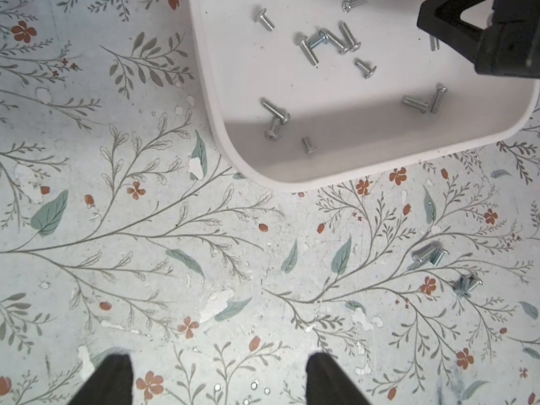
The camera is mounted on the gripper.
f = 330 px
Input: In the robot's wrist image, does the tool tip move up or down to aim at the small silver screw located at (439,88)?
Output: up
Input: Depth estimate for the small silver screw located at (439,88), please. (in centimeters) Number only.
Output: 29.7
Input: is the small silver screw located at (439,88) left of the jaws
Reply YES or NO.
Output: NO
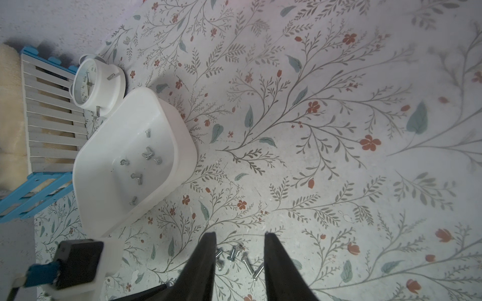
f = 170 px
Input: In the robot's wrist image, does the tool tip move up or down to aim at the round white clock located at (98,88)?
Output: up
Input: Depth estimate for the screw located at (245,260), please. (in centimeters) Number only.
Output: 23.8
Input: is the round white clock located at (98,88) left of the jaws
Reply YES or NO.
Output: YES
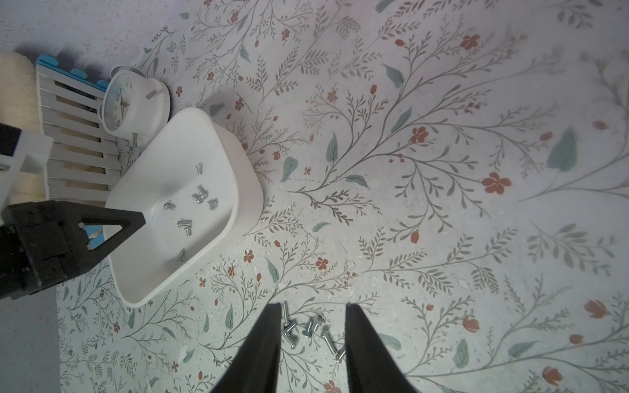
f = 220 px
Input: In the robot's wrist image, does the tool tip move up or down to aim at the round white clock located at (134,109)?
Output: up
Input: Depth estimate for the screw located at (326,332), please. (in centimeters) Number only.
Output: 24.0
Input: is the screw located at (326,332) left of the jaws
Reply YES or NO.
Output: NO
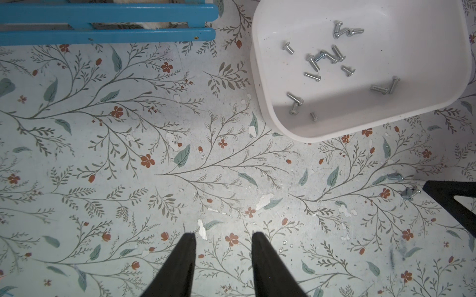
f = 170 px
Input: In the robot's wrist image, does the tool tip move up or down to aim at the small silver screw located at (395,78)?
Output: up
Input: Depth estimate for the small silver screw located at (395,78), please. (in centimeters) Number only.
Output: 24.7
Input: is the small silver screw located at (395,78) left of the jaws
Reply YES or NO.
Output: NO
